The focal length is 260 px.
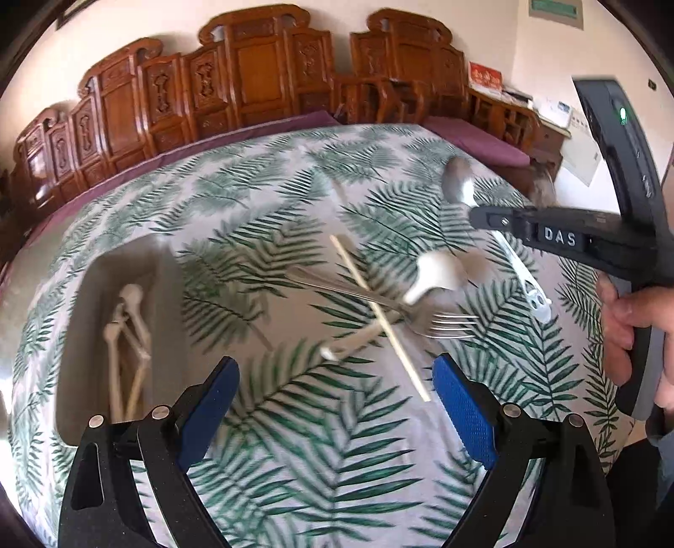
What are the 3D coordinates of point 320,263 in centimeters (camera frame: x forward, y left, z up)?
(25.8, 1.6, 2.4)

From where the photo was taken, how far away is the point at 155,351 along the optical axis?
0.142 metres

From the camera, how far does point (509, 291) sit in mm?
234

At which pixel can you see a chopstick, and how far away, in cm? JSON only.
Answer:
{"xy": [379, 316], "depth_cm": 21.1}

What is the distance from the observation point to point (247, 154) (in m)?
0.456

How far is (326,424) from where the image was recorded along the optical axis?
0.162 m

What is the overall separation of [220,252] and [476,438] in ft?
0.927

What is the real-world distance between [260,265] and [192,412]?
0.649 feet

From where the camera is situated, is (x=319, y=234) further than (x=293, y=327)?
Yes

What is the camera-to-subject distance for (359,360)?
0.633 feet

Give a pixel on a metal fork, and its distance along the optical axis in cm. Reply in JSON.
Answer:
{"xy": [426, 314], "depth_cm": 21.8}

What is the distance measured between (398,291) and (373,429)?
12.6 centimetres

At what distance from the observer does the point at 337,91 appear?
2.997 ft

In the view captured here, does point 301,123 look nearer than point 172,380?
No

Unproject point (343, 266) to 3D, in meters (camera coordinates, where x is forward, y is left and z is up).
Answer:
(0.255, -0.006, 0.020)

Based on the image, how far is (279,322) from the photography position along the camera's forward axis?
0.215 m

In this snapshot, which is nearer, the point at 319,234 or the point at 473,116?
the point at 319,234

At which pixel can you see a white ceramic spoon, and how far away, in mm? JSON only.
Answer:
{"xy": [434, 274], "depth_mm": 223}

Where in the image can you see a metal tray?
(80, 337)

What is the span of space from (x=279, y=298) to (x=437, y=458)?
0.611 ft

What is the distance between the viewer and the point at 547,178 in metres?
1.123
